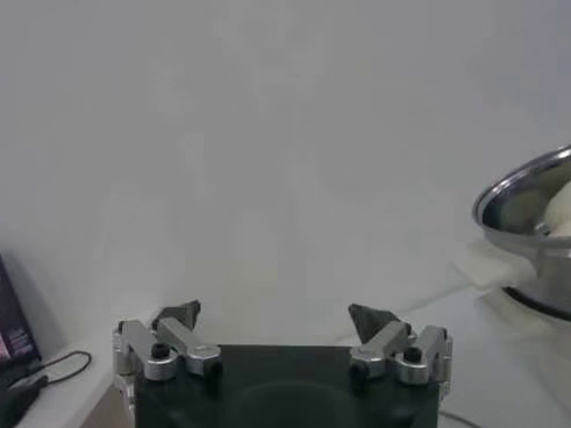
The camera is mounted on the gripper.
camera proximity the surface at x=208, y=268 vs the surface at x=464, y=401: The surface at x=464, y=401
3D distance between the surface at x=157, y=170 and the surface at x=256, y=295: 12 in
the surface at x=261, y=62 camera range: 26 in
